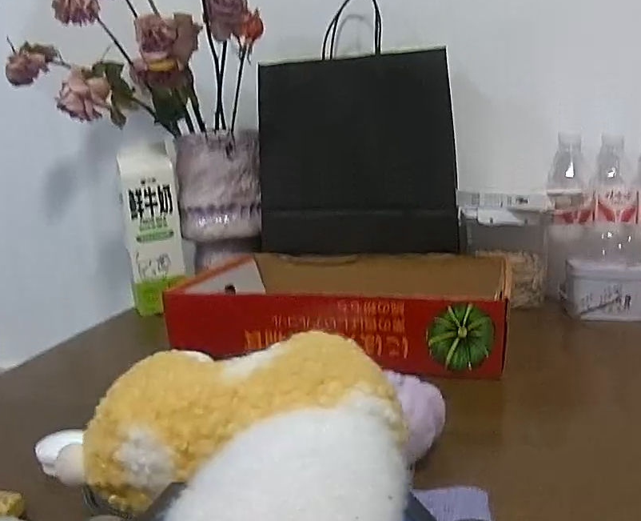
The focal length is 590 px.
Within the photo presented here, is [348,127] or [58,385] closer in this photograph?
[58,385]

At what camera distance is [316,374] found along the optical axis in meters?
0.141

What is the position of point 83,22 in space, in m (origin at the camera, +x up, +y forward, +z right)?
(0.339, 0.727, -0.316)

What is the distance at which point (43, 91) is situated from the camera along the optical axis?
3.126 ft

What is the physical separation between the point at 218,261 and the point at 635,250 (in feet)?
1.848

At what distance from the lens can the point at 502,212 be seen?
0.689 meters

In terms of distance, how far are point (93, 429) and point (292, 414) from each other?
6.5 cm

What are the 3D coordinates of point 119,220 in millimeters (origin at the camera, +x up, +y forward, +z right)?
(73, 956, -334)

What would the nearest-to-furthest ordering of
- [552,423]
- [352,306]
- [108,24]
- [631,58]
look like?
1. [552,423]
2. [352,306]
3. [631,58]
4. [108,24]

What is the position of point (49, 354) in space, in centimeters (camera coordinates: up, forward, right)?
(-10.1, 62.3, -31.0)

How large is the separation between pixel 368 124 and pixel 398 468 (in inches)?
25.16

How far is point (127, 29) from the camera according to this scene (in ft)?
2.934

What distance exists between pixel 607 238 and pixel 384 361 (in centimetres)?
40.6

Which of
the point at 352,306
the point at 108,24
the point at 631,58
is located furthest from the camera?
the point at 108,24

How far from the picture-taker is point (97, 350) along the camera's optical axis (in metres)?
0.632

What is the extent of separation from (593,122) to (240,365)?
2.474 ft

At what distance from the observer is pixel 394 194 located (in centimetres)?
72.2

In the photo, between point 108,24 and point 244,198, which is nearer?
point 244,198

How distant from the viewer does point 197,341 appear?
561 millimetres

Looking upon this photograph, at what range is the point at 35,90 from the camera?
3.138 ft

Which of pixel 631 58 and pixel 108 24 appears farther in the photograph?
pixel 108 24

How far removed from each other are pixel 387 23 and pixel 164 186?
0.386 meters

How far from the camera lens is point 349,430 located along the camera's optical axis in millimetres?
122
